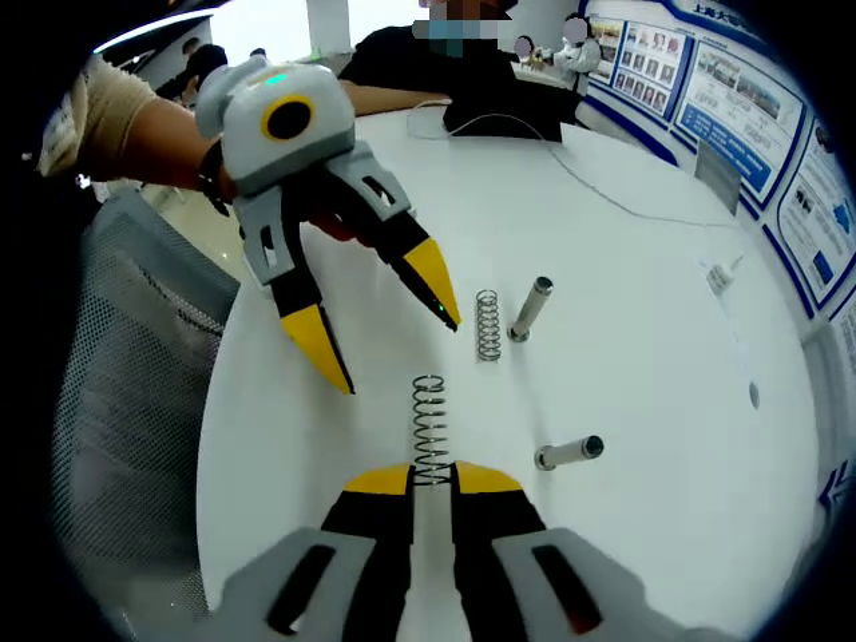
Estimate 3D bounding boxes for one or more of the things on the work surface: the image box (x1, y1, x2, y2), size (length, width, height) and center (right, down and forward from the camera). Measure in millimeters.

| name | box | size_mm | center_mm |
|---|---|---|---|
| metal pin | [535, 436, 605, 471] | [15, 13, 57] | [73, 72, 128] |
| metal pin | [508, 277, 554, 342] | [12, 10, 58] | [65, -5, 175] |

